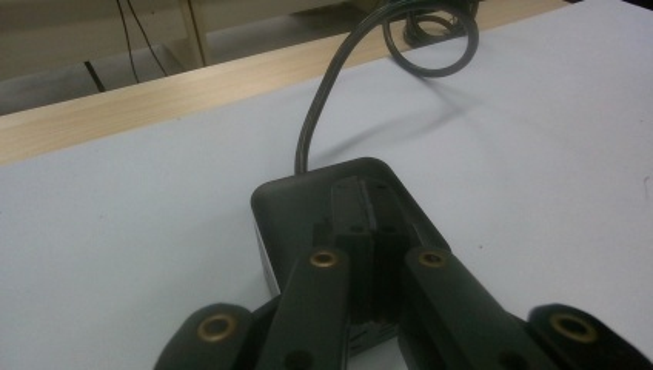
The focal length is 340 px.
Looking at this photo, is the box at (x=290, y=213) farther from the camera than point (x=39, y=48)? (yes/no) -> No
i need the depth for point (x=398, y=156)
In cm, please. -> About 23.0 cm
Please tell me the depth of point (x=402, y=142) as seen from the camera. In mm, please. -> About 240 mm
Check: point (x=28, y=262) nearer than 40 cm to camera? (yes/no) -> Yes
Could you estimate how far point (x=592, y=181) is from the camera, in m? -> About 0.223 m
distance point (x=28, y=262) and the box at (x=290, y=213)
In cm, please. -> About 14.9 cm
